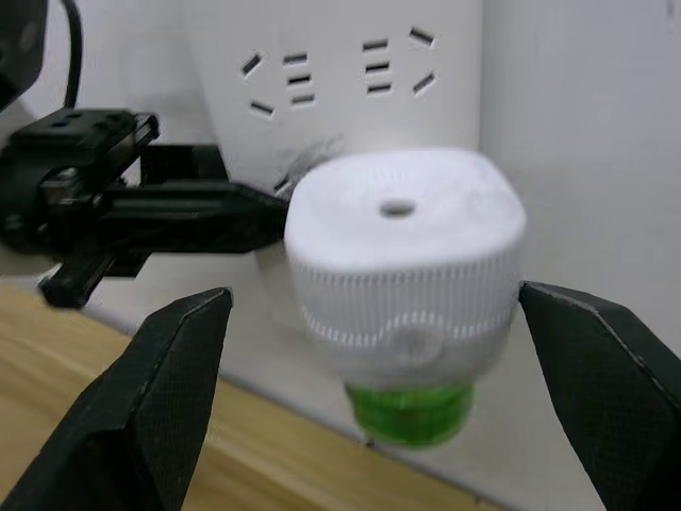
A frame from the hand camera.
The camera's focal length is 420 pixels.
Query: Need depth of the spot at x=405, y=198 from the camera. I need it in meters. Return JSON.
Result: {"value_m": 0.104}
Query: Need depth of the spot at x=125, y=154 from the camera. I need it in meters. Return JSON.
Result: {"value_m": 0.161}
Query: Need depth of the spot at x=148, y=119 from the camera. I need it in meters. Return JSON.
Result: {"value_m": 0.179}
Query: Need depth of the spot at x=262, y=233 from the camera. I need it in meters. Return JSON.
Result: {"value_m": 0.150}
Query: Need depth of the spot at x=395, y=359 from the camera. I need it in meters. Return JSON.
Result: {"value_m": 0.094}
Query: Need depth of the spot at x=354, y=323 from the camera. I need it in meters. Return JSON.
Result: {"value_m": 0.092}
